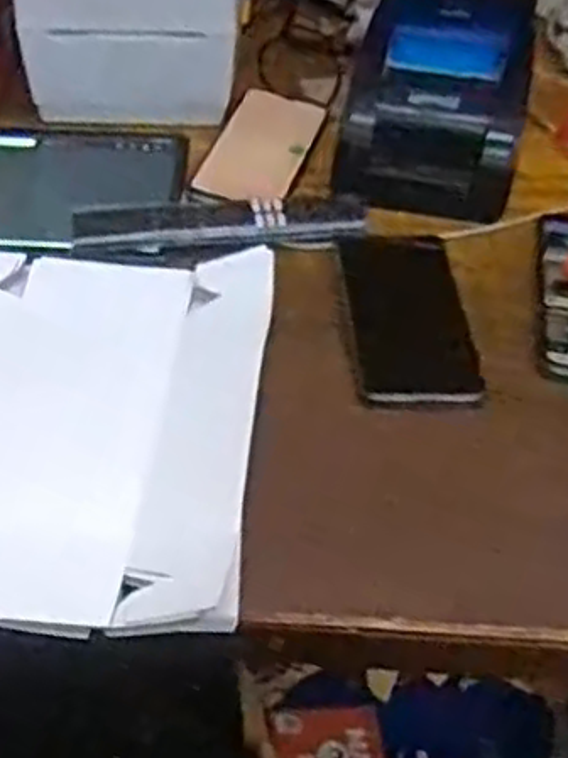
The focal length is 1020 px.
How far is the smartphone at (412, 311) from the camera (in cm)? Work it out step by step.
Edge pixels: (411, 239), (411, 406)
True size across the line of sight ≈ 10.7 cm
Apparent size = 406 − 239 = 167 px
Depth = focal length × true size / apparent size = 1020 × 10.7 / 167 = 65.4 cm
